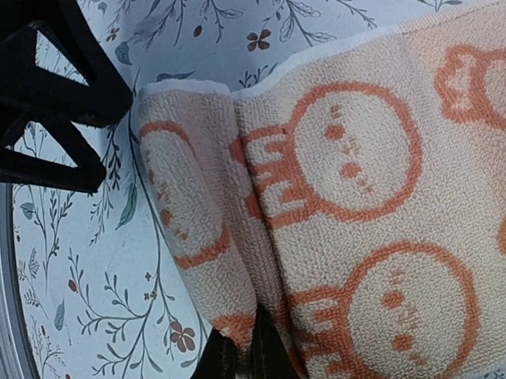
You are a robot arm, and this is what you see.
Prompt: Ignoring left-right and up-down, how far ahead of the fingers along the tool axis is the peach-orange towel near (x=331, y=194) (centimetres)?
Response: 1.6

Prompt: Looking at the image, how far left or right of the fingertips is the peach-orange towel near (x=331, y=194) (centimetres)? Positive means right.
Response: 2.8

